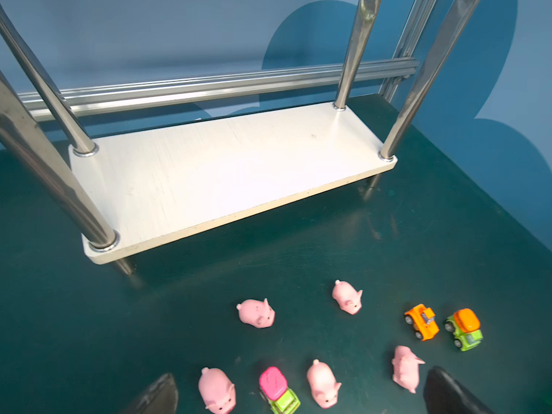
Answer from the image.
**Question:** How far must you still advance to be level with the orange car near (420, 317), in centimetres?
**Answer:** In the pointing direction, the distance still to close between the jaws and the orange car near (420, 317) is 20.9 cm.

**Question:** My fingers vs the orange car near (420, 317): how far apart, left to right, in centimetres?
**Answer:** Taken left-right from the claw, the orange car near (420, 317) is located 17.9 cm right.

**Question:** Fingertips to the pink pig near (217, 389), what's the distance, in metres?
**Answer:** The pink pig near (217, 389) is located 0.215 m from the end effector's fingertips.

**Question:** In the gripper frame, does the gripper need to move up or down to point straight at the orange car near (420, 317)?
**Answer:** To aim directly at the orange car near (420, 317), the end effector must shift, in its own frame, down.

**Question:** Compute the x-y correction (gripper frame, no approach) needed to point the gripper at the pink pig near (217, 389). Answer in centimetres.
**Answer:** The alignment correction needed for the pink pig near (217, 389) in the gripper's frame is 8.5 cm left and 16.3 cm down.

